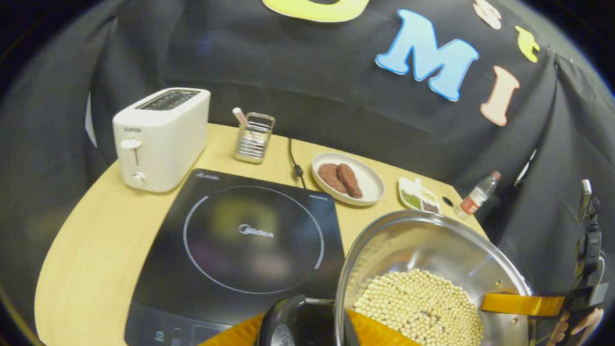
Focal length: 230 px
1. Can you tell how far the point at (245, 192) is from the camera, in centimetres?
39 cm
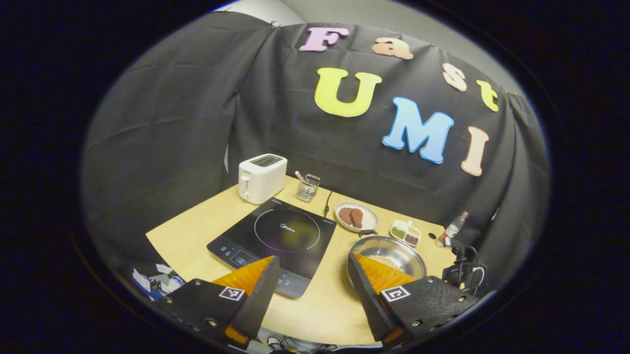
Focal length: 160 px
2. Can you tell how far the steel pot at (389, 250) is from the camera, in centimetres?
47 cm
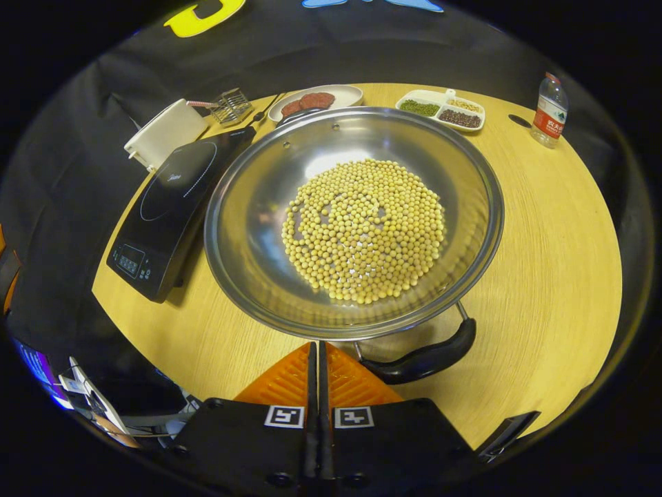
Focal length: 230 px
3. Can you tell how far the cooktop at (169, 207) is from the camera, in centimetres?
28 cm
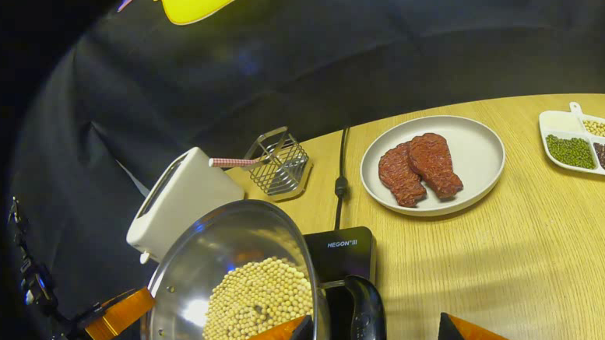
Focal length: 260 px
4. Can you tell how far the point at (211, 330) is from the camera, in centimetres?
22 cm
